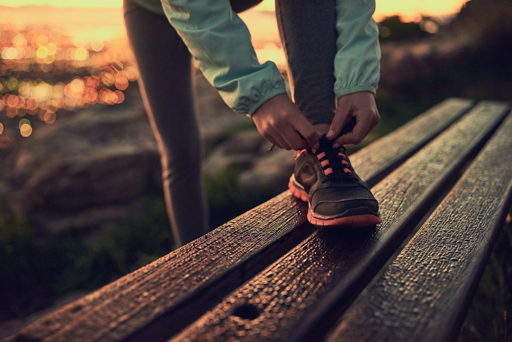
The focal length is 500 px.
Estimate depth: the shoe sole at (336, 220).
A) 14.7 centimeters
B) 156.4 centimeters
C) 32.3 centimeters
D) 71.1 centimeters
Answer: D)
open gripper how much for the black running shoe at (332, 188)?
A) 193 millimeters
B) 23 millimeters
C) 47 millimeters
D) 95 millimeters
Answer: D)
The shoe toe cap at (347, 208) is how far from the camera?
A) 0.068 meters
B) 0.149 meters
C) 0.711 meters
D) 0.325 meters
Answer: C)
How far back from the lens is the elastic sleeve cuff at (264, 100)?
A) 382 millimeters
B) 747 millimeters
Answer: B)
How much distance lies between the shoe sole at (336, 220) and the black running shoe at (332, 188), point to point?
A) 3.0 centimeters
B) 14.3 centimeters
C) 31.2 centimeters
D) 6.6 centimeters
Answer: D)
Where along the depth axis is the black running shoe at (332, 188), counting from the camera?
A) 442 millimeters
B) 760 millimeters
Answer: B)
